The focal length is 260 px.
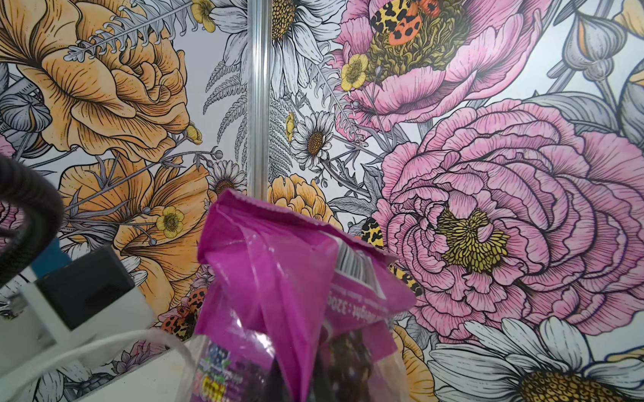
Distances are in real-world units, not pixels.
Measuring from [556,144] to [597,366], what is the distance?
265mm

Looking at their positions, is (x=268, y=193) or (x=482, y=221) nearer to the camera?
(x=482, y=221)

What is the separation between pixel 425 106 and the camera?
440 millimetres

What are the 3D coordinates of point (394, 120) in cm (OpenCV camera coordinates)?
(12.6, -13.3, 47.1)

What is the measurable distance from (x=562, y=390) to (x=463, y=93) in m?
0.406

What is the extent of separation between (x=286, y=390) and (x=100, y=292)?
0.100 m

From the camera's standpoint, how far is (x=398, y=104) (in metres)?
0.464

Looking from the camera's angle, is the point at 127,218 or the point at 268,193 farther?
the point at 268,193

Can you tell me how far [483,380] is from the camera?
427 millimetres

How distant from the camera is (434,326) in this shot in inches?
18.29

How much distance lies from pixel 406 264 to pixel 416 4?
407mm

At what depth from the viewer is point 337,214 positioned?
1.848ft

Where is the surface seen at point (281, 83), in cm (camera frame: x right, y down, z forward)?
(-10.4, -26.6, 61.8)

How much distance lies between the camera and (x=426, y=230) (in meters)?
0.456

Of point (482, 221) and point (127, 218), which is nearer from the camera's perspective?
point (482, 221)

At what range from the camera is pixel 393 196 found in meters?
0.485

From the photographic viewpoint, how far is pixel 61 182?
1.218 feet

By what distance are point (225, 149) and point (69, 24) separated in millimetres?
316

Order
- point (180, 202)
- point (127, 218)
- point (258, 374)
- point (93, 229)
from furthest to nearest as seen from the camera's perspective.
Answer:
point (180, 202)
point (127, 218)
point (93, 229)
point (258, 374)

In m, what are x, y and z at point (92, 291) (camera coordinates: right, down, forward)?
(-0.103, 0.038, 0.103)

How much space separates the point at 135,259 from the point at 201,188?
0.617 feet

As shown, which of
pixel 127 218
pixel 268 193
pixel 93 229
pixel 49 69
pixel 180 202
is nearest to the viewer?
pixel 49 69

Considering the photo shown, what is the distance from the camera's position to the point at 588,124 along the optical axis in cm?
33.9
